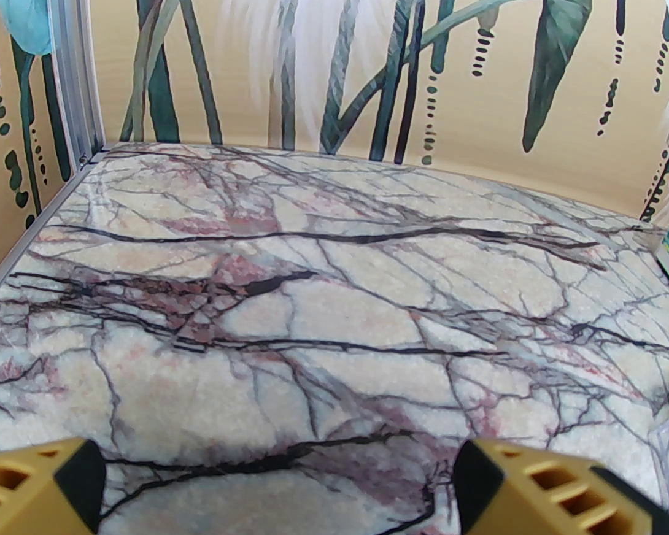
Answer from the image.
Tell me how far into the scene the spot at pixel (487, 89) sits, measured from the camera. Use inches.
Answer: The spot at pixel (487, 89) sits about 15.2in away.
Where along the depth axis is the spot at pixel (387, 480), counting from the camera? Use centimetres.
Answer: Approximately 17.8cm.
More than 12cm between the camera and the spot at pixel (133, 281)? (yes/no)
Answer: yes
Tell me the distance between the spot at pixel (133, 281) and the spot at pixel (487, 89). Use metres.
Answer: Close to 0.385m.
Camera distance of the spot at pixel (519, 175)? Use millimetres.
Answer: 448mm from the camera.
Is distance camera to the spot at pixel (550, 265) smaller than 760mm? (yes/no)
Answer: yes
